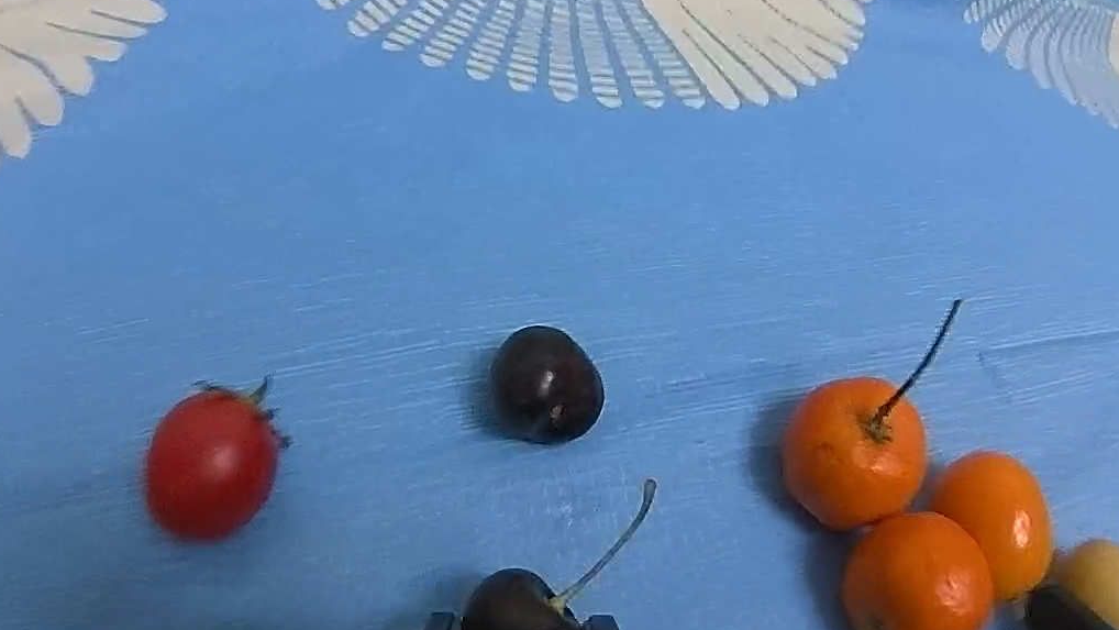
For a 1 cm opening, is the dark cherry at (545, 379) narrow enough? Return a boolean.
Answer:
False
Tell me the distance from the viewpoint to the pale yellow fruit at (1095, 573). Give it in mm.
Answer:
Around 177 mm
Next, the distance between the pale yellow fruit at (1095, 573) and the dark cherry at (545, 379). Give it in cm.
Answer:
Around 15.5 cm
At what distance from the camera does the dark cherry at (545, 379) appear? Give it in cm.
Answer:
Around 18.3 cm
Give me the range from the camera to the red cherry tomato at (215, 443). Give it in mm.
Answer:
Around 164 mm
